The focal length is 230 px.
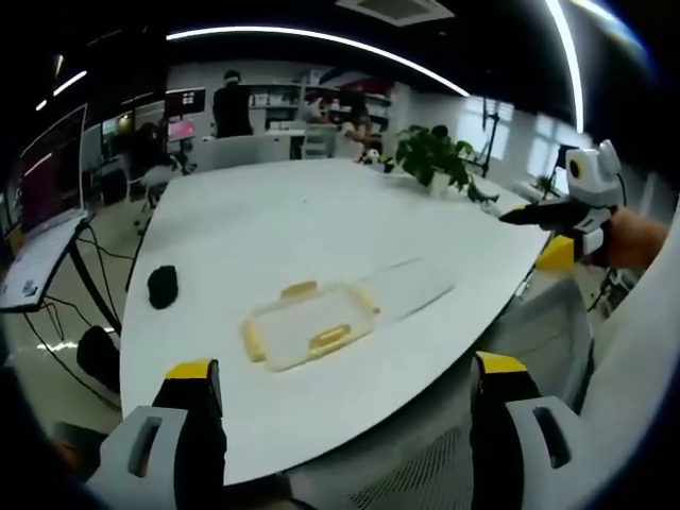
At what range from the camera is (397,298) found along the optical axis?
383mm

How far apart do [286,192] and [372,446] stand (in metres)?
0.741

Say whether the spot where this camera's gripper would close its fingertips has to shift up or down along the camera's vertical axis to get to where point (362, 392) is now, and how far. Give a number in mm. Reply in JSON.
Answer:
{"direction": "down", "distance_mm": 116}

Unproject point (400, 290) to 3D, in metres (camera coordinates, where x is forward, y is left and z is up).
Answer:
(0.399, -0.099, -0.063)

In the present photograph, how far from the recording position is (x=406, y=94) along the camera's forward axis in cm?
495.3

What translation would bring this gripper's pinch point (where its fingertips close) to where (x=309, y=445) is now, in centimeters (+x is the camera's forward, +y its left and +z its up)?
(5.2, 3.6, -15.3)

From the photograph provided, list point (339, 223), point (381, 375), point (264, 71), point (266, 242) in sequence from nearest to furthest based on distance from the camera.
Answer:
point (381, 375)
point (266, 242)
point (339, 223)
point (264, 71)

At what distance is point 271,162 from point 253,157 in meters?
0.106

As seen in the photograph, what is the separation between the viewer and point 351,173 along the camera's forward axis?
3.408ft

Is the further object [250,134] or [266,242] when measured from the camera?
[250,134]

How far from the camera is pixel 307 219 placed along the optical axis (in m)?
0.586

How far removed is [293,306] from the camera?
0.341 metres

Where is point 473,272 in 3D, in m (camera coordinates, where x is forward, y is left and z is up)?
(0.475, -0.303, -0.039)

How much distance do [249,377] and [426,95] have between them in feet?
22.425

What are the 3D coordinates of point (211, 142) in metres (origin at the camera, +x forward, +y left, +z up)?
(0.943, 0.717, 0.606)

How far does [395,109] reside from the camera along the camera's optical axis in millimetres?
5156

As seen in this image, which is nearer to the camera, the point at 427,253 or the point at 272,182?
the point at 427,253

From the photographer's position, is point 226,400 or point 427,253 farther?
point 427,253

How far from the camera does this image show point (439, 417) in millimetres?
216

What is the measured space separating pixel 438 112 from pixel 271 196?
19.703 ft

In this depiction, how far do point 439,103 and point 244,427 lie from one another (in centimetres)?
662.2

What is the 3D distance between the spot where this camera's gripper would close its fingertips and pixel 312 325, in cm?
20.3

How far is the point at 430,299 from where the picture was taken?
1.279ft

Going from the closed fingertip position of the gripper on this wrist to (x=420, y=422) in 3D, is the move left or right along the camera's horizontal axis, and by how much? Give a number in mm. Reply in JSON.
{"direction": "right", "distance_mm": 96}

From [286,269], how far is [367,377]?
0.803ft

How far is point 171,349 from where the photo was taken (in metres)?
0.232

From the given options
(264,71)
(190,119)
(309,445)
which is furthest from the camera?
(264,71)
